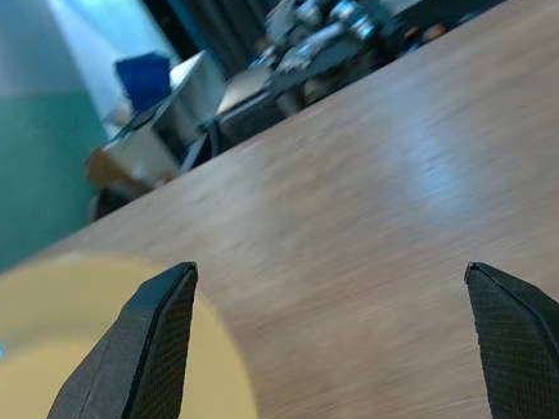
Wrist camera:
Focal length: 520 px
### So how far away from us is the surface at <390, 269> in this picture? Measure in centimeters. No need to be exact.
33 cm

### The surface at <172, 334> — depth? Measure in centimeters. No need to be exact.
9 cm

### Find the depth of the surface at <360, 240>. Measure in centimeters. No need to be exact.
37 cm

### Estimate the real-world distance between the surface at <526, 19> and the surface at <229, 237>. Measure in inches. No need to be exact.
15 in

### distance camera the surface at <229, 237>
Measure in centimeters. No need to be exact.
49 cm

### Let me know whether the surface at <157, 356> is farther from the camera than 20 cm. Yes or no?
no

